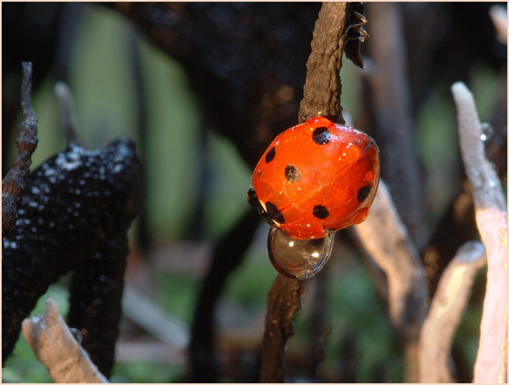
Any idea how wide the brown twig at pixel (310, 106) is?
0.2 centimetres
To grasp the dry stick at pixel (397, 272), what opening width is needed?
0.3 centimetres
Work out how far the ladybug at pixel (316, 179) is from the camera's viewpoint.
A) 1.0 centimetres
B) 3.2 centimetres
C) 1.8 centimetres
B
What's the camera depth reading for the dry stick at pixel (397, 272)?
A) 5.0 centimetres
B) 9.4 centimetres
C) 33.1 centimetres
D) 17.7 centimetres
A
